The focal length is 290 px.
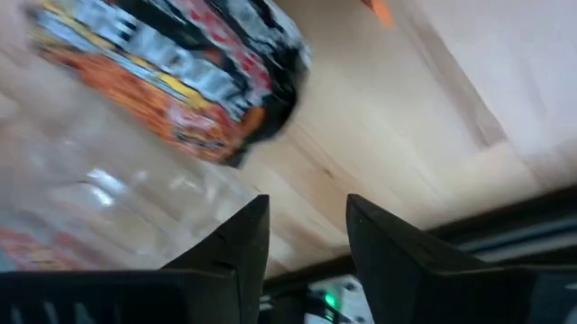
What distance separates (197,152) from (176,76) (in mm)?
52

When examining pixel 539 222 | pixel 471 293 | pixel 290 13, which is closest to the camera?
pixel 471 293

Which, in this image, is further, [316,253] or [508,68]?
[316,253]

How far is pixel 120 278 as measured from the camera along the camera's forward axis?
0.036m

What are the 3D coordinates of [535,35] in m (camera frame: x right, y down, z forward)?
(0.109, -0.055, 0.128)

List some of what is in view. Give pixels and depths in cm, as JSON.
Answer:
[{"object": "dark packet", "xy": [180, 73], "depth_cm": 13.6}]

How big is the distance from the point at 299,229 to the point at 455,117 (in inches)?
5.83

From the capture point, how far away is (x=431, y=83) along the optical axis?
15.1 cm

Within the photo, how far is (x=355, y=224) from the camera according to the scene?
0.094m

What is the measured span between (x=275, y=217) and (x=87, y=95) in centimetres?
16.8

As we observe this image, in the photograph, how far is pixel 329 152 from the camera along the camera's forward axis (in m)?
0.193

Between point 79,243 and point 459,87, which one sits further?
point 79,243

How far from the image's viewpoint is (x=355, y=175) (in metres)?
0.200

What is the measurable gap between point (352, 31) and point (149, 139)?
0.167 meters

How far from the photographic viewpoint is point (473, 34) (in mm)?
133

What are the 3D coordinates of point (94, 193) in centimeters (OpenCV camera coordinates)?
(-19.2, 3.1, 29.1)

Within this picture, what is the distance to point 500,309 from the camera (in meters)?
0.040

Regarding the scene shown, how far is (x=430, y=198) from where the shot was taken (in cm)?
19.7
